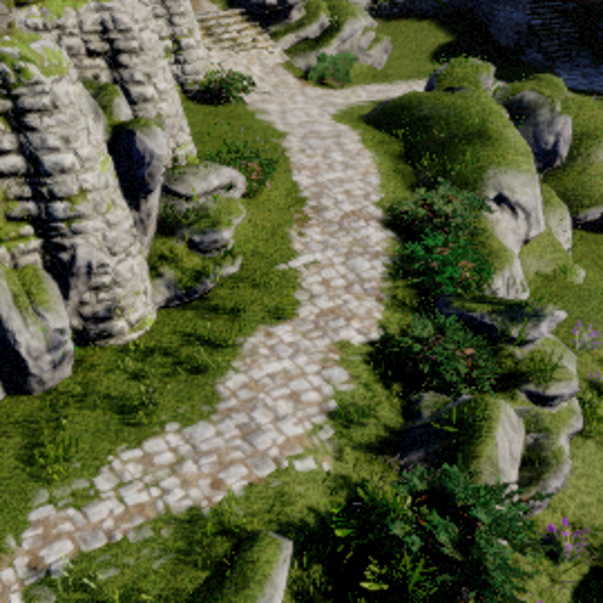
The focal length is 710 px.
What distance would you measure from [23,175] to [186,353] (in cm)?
418

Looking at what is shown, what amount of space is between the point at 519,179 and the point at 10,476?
552 inches

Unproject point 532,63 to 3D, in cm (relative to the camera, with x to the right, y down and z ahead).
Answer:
(1009, -1053, 3426)

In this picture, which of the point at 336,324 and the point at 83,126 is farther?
the point at 336,324

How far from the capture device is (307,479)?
1073 cm

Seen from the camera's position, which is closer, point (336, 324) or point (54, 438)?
point (54, 438)

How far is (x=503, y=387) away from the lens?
44.6 ft

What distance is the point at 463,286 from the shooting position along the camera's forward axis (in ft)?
54.1

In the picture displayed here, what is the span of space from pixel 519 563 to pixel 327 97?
18.5m

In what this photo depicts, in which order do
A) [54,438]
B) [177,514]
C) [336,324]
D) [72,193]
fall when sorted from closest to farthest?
1. [177,514]
2. [54,438]
3. [72,193]
4. [336,324]

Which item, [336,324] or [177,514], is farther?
[336,324]

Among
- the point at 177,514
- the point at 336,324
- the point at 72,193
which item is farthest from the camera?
the point at 336,324

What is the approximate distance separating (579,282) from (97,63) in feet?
43.6

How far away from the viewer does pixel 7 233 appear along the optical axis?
11618 mm

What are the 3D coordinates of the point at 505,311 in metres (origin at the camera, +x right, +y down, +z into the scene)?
(3.83, 0.25, 14.31)

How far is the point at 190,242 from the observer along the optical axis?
1511cm

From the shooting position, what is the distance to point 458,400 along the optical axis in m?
12.1

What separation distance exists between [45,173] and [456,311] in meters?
8.14

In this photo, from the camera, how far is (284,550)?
9176 mm

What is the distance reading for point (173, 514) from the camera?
9.75 m

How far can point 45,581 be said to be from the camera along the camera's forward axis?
8.62m

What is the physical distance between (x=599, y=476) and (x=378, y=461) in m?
4.79

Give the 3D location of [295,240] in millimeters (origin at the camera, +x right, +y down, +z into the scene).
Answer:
(-224, -1359, 16602)
